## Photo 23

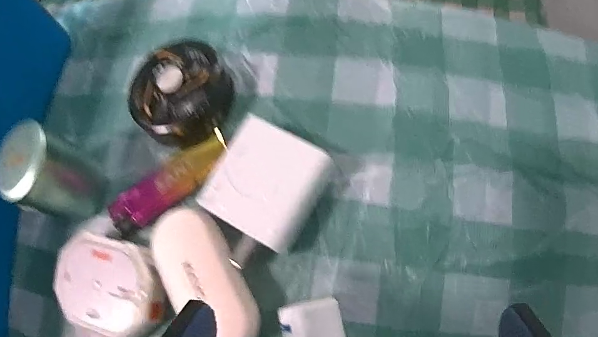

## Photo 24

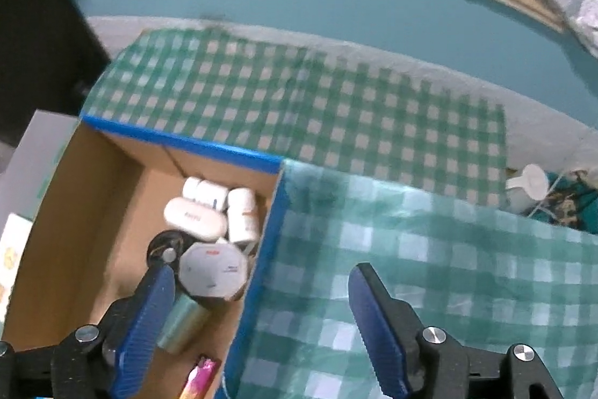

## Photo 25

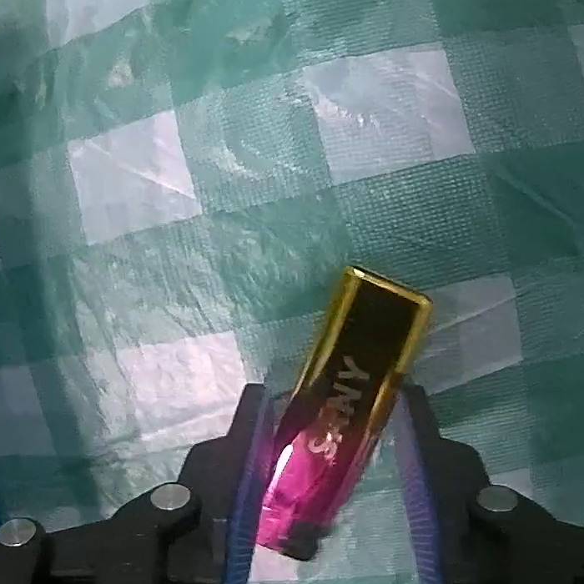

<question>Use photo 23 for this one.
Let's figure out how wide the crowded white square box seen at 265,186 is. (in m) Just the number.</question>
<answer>0.049</answer>
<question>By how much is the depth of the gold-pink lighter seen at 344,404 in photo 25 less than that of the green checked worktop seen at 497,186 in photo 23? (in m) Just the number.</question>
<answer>0.083</answer>
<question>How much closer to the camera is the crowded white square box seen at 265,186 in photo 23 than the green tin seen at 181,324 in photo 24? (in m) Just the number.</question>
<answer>0.124</answer>
